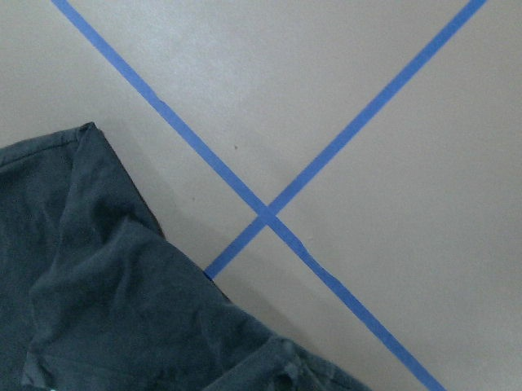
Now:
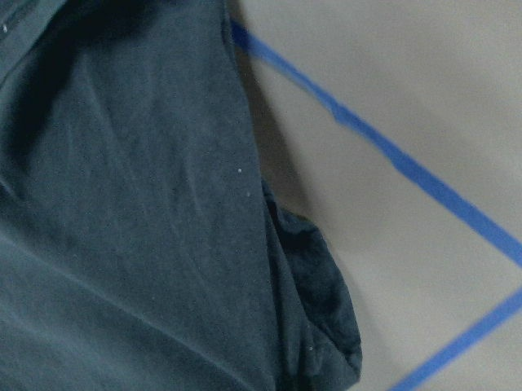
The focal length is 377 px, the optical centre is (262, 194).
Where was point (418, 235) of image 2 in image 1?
out of view
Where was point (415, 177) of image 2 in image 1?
out of view
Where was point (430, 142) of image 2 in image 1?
out of view
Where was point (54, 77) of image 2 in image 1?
out of view
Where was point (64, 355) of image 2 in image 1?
out of view
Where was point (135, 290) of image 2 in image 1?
out of view
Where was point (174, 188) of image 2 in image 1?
out of view
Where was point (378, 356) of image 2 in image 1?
out of view
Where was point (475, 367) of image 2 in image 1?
out of view
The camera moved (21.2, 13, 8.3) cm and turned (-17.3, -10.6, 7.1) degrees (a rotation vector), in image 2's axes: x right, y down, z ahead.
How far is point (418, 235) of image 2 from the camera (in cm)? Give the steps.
In image 1: out of view, so can't triangulate
Depth by eye ≈ 20.8 cm
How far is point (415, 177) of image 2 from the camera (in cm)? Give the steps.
In image 1: out of view, so can't triangulate
Depth by eye ≈ 20.1 cm
